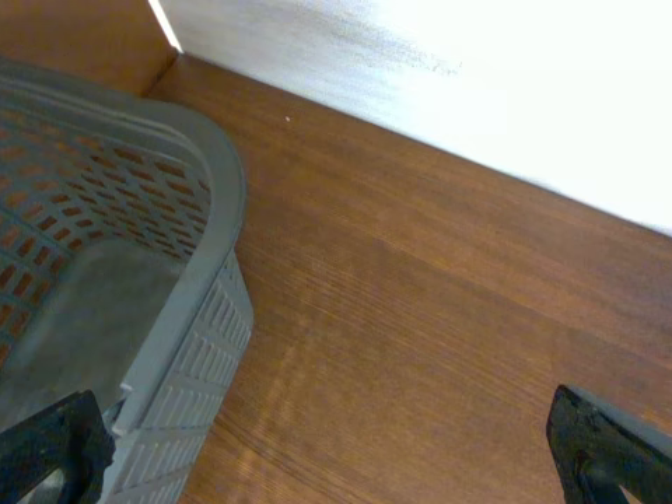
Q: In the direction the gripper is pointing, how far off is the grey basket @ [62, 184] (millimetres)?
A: 344 mm
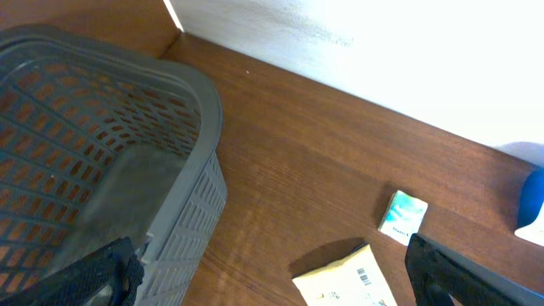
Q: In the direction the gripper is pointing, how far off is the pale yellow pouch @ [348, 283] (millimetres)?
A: 220 mm
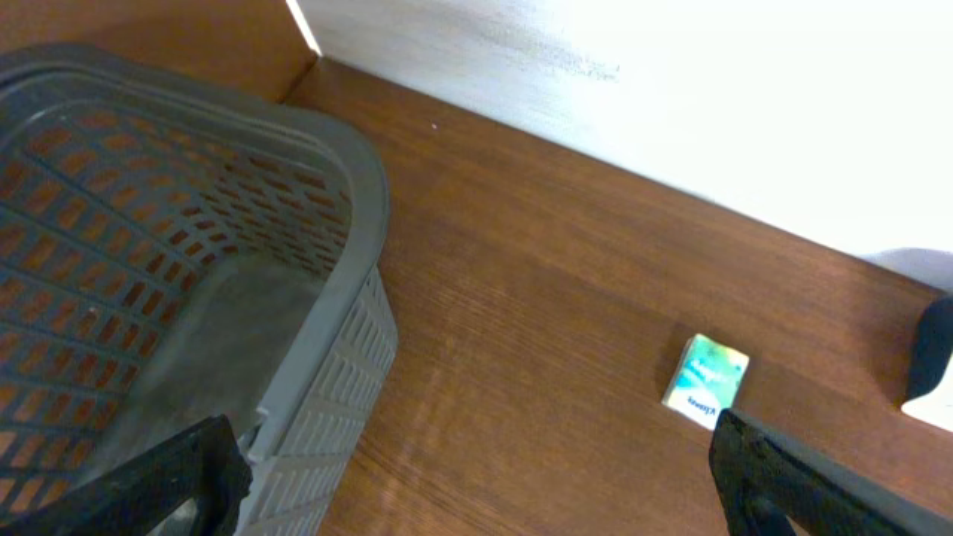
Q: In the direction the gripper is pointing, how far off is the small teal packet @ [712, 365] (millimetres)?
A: 302 mm
